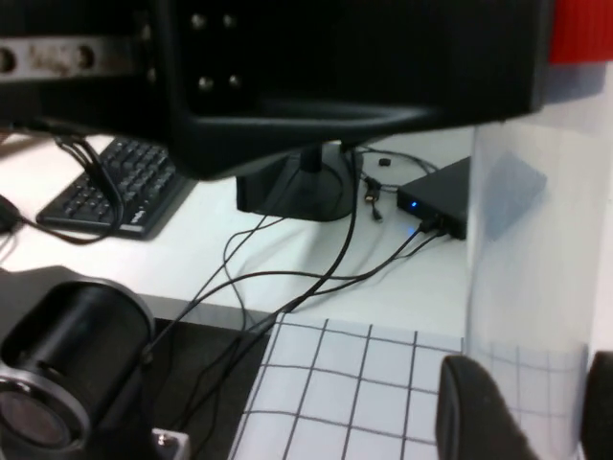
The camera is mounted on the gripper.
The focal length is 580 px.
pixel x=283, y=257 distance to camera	70.5 centimeters
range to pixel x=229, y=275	67.9 centimeters
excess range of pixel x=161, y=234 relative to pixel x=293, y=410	29.3 centimeters
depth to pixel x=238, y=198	77.3 centimeters
